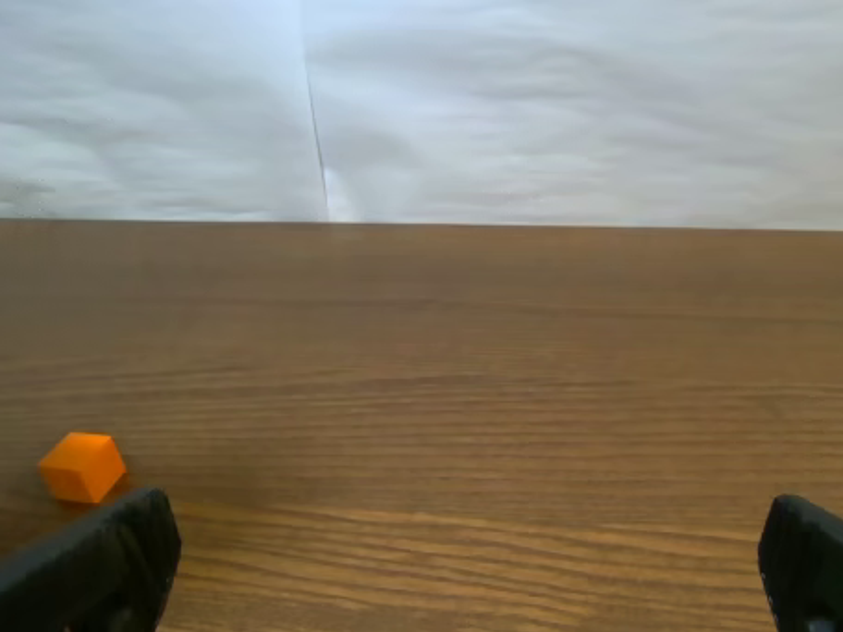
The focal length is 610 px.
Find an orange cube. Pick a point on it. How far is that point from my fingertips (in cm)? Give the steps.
Where the fingertips would meet: pixel (473, 518), depth ≈ 9.8 cm
Orange cube: pixel (82, 468), depth ≈ 31.5 cm
Ahead = object depth - fingertip depth = 31.5 - 9.8 = 21.7 cm
Right of the fingertips ≈ -20.4 cm
Down from the fingertips ≈ 3.9 cm
Distance = √(ahead² + right² + down²) = √(21.7² + (-20.4)² + 3.9²) = 30.0 cm
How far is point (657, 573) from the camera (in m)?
0.28
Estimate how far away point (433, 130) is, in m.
0.58
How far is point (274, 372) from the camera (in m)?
0.42
